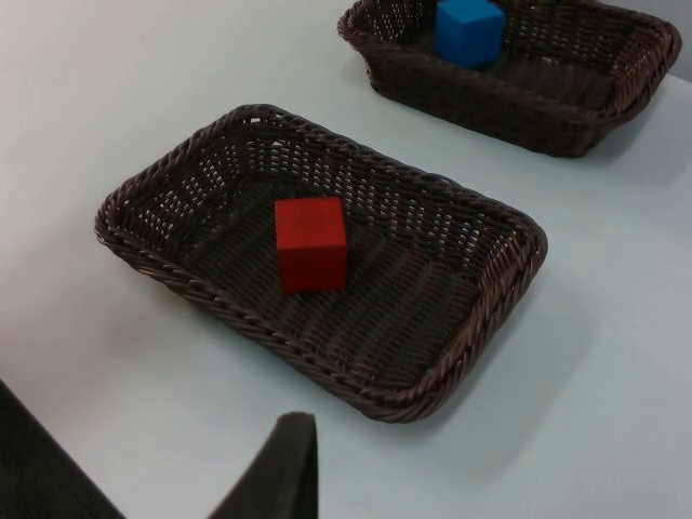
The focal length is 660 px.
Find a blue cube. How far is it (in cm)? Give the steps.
Location: (469, 26)
Edge pixels: (435, 34), (502, 34)
Apparent size = 502 - 435 = 67 px
Real size ≈ 6.7 cm
Depth = focal length × real size / apparent size = 660 × 6.7 / 67 = 66.0 cm
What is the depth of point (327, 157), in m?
0.539
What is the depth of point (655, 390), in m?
0.444
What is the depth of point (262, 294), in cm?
49.5
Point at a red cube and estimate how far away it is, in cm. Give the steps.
Location: (310, 229)
Edge pixels: (309, 198), (314, 290)
Apparent size = √((314 - 309)² + (290 - 198)²) = 92 px
Real size ≈ 6.8 cm
Depth = focal length × real size / apparent size = 660 × 6.8 / 92 = 48.8 cm
